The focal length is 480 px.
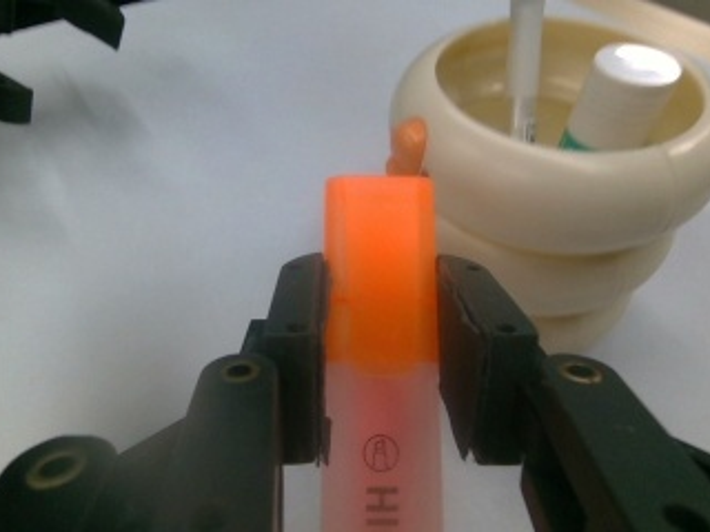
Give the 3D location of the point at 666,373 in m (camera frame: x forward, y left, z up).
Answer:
(0.192, -0.121, -0.042)

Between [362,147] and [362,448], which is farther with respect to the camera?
[362,147]

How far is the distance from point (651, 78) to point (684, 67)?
15 millimetres

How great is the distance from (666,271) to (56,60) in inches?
16.82

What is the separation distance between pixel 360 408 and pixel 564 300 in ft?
0.34

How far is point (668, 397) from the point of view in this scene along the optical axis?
185 millimetres

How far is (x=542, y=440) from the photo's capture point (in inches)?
2.59

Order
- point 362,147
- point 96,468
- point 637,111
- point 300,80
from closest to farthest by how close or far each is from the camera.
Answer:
point 96,468 → point 637,111 → point 362,147 → point 300,80

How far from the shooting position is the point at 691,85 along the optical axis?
0.482 ft

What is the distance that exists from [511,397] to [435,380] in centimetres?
1.5

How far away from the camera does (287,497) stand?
16.4 centimetres

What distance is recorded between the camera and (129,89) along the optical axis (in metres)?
0.33

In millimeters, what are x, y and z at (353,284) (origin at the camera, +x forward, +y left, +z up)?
(84, 0, -3)

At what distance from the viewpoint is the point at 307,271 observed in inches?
3.53

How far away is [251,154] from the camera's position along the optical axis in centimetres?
28.1

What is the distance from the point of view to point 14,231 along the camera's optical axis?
9.66 inches

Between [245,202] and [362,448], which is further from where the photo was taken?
[245,202]
